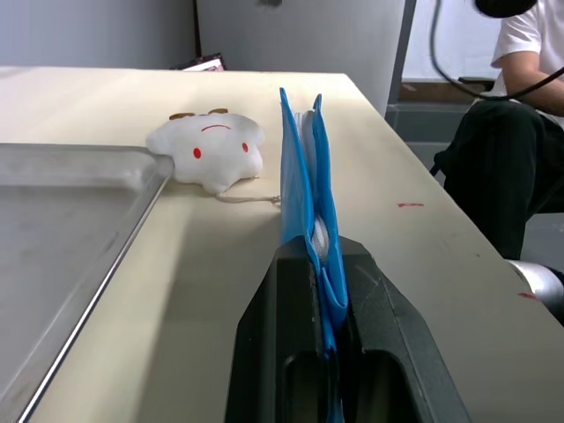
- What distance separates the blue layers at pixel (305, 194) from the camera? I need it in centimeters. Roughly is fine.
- 9 cm
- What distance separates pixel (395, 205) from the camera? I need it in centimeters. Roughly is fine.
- 25 cm
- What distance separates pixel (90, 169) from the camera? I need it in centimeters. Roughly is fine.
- 28 cm
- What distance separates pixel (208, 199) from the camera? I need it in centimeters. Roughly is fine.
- 26 cm
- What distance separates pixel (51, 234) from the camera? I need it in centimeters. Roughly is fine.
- 22 cm
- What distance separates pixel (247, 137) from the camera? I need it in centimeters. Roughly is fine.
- 27 cm
